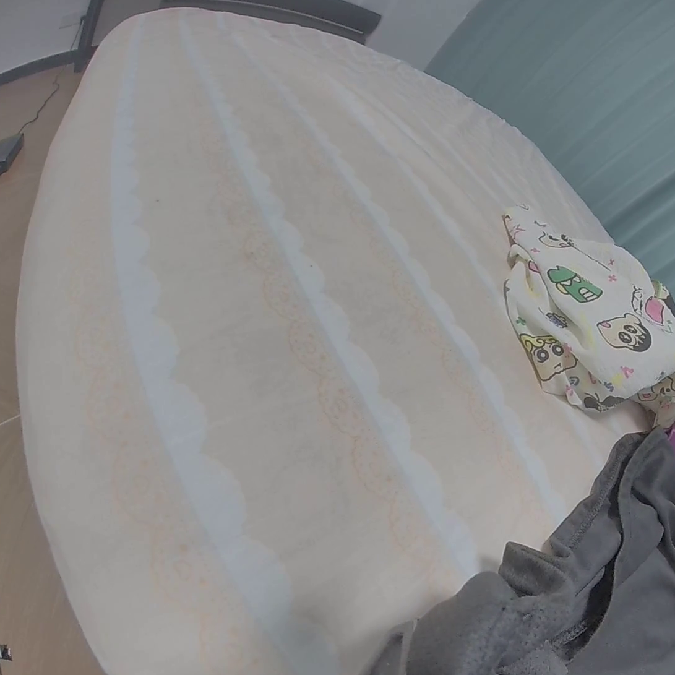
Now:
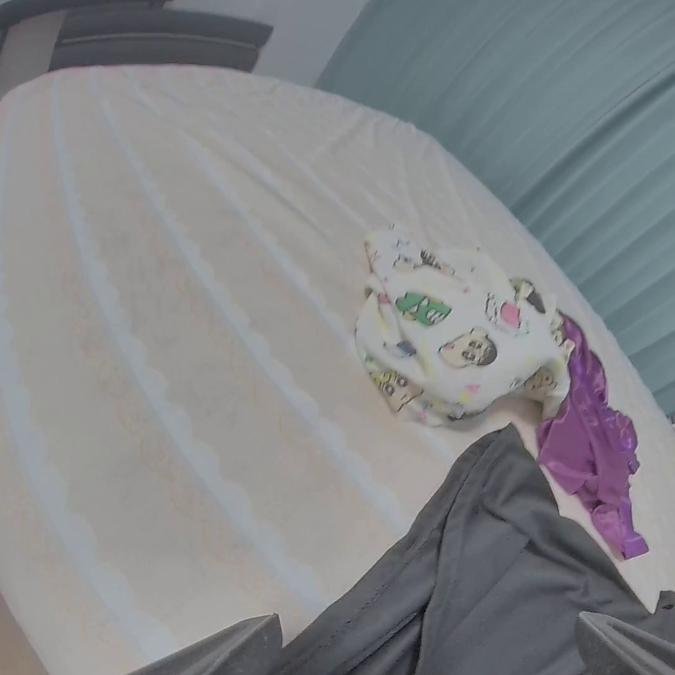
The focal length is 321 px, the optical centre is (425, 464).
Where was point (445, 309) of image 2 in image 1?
[596, 290]
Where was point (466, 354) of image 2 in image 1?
[622, 335]
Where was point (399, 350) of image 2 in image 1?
[551, 320]
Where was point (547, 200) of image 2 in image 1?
[639, 224]
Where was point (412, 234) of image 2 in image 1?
[544, 220]
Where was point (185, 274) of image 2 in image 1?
[342, 187]
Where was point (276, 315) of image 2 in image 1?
[433, 252]
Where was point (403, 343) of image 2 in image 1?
[554, 314]
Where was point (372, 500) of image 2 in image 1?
[525, 465]
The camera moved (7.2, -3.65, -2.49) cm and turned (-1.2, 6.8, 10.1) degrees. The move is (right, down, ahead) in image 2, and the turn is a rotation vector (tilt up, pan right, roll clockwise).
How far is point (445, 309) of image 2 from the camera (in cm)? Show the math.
Same point in image 1: (596, 290)
Lens distortion: too large to triangulate
Estimated depth ≈ 27.2 cm
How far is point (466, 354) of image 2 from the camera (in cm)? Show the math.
Same point in image 1: (622, 335)
Lens distortion: too large to triangulate
Estimated depth ≈ 25.1 cm
